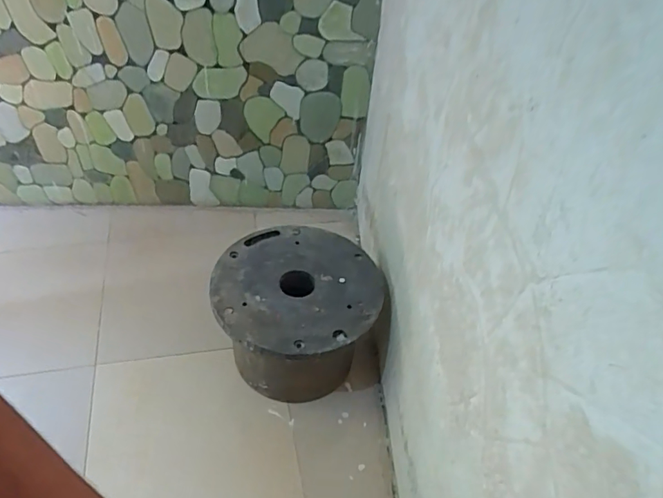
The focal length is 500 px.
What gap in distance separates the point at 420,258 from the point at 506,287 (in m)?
0.45

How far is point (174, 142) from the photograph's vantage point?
1968 mm

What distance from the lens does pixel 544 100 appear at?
2.183ft

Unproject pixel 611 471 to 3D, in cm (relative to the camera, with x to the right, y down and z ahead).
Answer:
(27.6, 22.3, 48.9)

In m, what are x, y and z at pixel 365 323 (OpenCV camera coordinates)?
(0.089, 0.208, 1.343)

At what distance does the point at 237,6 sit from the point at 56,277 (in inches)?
47.09

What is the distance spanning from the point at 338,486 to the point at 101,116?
1.52 metres

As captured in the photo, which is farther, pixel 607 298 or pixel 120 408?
pixel 120 408

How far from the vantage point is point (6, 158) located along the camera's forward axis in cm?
190.7

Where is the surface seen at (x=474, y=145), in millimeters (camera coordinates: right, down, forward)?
(245, -173, 921)

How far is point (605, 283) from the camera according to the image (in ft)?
1.73

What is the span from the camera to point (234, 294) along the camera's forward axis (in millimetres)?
1384

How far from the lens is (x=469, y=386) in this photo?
2.768ft

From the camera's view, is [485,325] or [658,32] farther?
[485,325]

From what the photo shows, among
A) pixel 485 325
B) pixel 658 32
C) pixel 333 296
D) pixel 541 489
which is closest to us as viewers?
pixel 658 32

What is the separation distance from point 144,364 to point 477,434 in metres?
1.17

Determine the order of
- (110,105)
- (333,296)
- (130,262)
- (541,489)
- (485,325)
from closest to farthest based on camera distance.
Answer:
(541,489) → (485,325) → (333,296) → (110,105) → (130,262)

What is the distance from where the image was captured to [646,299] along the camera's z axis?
0.47 m

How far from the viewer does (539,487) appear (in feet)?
2.01

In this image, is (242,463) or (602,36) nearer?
(602,36)

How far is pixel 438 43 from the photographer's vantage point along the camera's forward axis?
109.3 cm

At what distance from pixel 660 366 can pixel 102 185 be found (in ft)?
6.82

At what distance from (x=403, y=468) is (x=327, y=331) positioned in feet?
1.33
